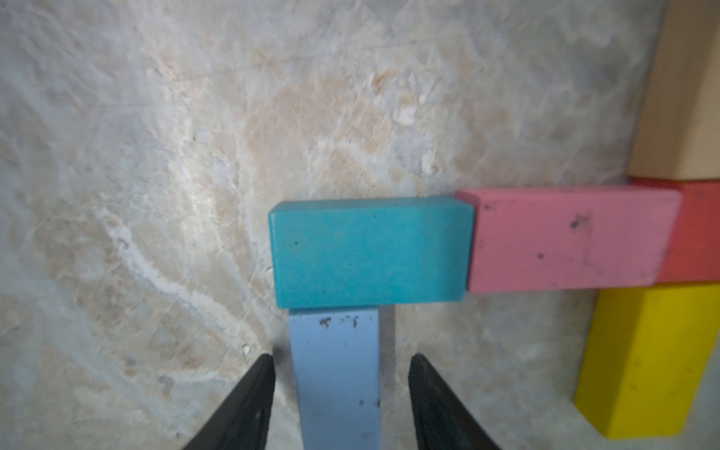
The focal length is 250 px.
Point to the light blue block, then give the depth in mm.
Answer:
(334,390), 85 mm

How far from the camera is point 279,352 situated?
0.100m

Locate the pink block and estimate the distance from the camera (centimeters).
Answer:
(564, 237), 7.6 centimeters

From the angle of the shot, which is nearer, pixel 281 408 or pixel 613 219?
pixel 613 219

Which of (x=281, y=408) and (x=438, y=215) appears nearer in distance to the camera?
(x=438, y=215)

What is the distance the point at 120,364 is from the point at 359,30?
0.141 metres

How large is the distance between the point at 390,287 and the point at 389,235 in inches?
0.63

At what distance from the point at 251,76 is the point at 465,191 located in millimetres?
73

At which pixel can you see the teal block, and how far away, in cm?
[370,252], 7.6 cm

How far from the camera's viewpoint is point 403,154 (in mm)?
82

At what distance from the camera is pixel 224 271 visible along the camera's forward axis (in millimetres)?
90

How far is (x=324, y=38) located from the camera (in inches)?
2.87

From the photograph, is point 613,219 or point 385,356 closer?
point 613,219

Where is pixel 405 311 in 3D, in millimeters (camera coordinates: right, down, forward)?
(24, 32, 98)

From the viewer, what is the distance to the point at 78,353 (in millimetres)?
96

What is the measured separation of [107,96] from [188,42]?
2.9 cm

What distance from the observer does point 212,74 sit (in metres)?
0.074

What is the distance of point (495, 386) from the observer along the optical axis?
0.109m

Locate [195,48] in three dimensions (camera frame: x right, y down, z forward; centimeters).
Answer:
(-4.2, -4.7, 7.2)

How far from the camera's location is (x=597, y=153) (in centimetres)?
8.5
